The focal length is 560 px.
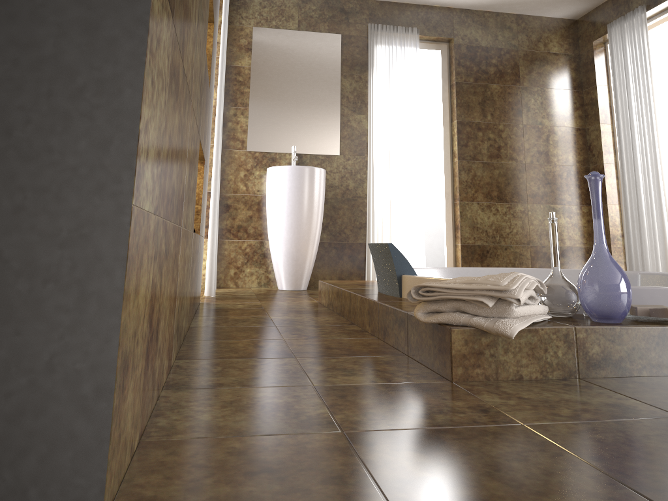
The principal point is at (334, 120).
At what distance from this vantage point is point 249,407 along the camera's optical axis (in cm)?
111

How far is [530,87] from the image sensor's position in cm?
520

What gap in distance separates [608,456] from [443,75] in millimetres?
4430

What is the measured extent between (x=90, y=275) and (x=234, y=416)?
0.52m

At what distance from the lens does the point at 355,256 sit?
4.56m

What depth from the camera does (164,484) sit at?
2.44ft

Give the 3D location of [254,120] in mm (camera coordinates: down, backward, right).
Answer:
(-4, -4638, -657)

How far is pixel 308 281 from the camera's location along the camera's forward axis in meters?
4.18

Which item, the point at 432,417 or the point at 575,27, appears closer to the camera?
the point at 432,417

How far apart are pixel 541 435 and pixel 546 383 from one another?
411 mm

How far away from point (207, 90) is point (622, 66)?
12.1ft

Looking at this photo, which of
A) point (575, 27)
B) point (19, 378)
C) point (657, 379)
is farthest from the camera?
point (575, 27)

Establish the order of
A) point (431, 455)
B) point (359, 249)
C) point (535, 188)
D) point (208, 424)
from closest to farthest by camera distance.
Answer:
point (431, 455), point (208, 424), point (359, 249), point (535, 188)

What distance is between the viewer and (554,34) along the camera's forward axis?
5363 millimetres

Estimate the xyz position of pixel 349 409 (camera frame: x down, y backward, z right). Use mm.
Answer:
(563, -1099, 30)

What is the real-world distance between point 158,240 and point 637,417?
967mm

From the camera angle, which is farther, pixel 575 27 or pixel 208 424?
pixel 575 27

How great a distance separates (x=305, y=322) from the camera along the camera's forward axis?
2373 millimetres

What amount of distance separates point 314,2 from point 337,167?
4.85ft

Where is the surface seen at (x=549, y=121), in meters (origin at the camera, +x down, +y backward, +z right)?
(0.01, -5.16, 1.97)

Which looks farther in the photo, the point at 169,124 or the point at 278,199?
the point at 278,199

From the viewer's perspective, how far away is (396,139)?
15.8 ft

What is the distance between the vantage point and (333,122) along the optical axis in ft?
15.6
